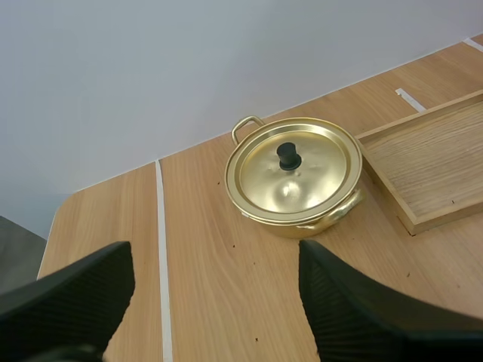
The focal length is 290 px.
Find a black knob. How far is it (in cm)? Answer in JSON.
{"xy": [290, 160], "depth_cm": 34.9}
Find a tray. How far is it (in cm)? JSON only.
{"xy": [423, 157], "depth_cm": 39.2}
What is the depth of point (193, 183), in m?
0.500
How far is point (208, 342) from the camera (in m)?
0.332
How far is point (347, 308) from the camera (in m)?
0.073
